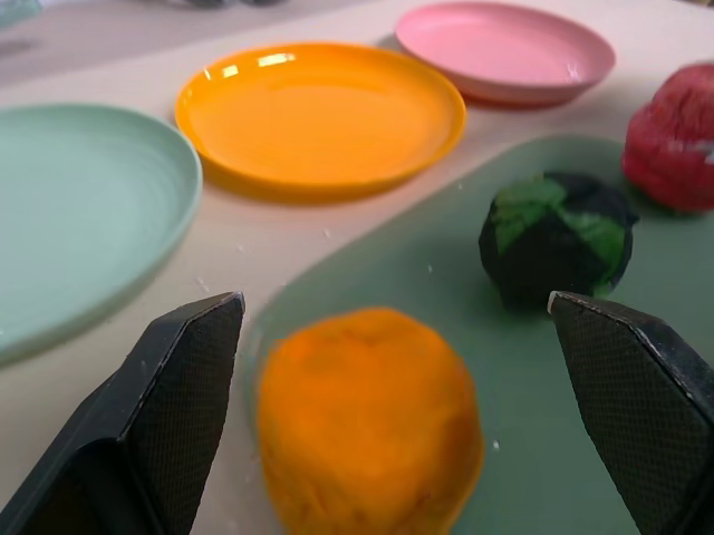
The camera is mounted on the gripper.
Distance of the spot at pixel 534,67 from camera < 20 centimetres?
no
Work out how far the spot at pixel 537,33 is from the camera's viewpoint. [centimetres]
about 44.1 centimetres
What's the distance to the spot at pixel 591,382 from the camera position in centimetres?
about 8.5 centimetres
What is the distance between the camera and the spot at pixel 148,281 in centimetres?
about 20.7 centimetres
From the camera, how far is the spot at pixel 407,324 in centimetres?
about 12.9 centimetres
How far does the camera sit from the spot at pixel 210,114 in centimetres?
about 30.7 centimetres
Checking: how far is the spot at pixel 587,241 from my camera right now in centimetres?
about 16.2 centimetres
